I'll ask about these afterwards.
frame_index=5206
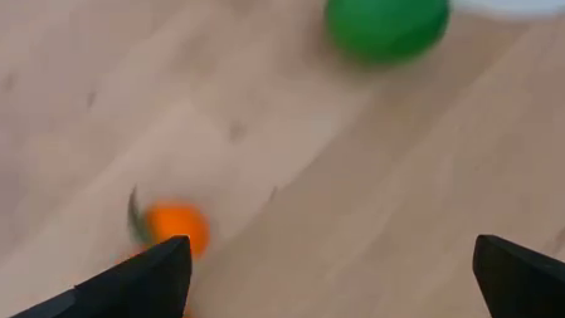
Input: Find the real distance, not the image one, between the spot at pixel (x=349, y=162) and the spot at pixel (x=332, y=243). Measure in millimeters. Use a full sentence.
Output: The Euclidean distance from the spot at pixel (x=349, y=162) to the spot at pixel (x=332, y=243) measures 60 millimetres.
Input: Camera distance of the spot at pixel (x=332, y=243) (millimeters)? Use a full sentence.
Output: The picture puts the spot at pixel (x=332, y=243) at a depth of 293 millimetres.
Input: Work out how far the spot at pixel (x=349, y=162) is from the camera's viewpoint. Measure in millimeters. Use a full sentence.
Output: From the viewpoint of this photo, the spot at pixel (x=349, y=162) is 300 millimetres away.
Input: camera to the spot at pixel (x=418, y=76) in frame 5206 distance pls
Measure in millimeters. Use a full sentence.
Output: Relative to the camera, the spot at pixel (x=418, y=76) in frame 5206 sits at a depth of 314 millimetres.
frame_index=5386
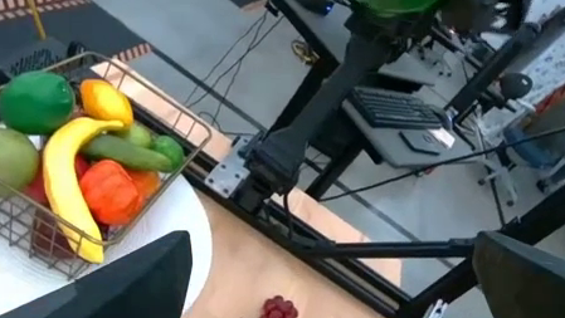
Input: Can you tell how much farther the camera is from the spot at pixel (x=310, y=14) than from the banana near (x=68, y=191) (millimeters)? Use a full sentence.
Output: The depth gap between the banana near (x=68, y=191) and the farther spot at pixel (x=310, y=14) is 900 millimetres.
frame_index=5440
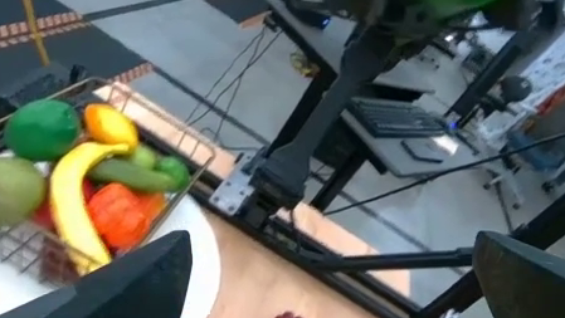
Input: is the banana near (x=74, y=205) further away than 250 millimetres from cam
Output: Yep.
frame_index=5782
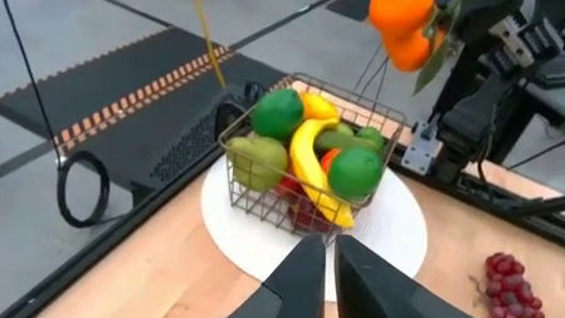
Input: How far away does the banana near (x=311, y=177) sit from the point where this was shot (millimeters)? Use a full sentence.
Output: In this image, the depth of the banana near (x=311, y=177) is roughly 558 millimetres.
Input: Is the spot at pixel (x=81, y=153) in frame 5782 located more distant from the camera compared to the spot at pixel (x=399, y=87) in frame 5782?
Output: Nope.
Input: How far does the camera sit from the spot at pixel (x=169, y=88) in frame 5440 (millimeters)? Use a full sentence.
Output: Looking through the camera, the spot at pixel (x=169, y=88) in frame 5440 is about 2561 millimetres away.
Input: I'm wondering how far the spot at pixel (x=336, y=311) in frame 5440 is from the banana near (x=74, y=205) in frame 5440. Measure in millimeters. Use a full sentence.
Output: The distance separating the banana near (x=74, y=205) in frame 5440 and the spot at pixel (x=336, y=311) in frame 5440 is roughly 448 millimetres.
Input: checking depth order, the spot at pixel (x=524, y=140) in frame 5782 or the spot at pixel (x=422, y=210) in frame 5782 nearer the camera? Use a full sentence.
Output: Of the spot at pixel (x=524, y=140) in frame 5782 and the spot at pixel (x=422, y=210) in frame 5782, the one in front from the camera's view is the spot at pixel (x=422, y=210) in frame 5782.
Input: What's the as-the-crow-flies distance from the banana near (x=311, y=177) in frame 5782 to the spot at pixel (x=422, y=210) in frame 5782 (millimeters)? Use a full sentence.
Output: Taking depth into account, the banana near (x=311, y=177) in frame 5782 and the spot at pixel (x=422, y=210) in frame 5782 are 262 millimetres apart.
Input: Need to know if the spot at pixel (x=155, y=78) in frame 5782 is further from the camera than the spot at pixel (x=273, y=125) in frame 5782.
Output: Yep.
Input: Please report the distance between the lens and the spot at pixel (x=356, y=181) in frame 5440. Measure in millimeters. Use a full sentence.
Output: Along the camera's viewing axis, the spot at pixel (x=356, y=181) in frame 5440 is 2891 millimetres out.
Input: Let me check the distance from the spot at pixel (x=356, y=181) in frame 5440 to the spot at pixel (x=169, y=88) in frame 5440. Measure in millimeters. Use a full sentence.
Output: A string stretched from the spot at pixel (x=356, y=181) in frame 5440 to the spot at pixel (x=169, y=88) in frame 5440 would measure 1403 millimetres.
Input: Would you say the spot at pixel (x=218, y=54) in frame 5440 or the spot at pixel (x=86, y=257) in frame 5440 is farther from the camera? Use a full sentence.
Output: Of the spot at pixel (x=218, y=54) in frame 5440 and the spot at pixel (x=86, y=257) in frame 5440, the one sitting further away is the spot at pixel (x=218, y=54) in frame 5440.
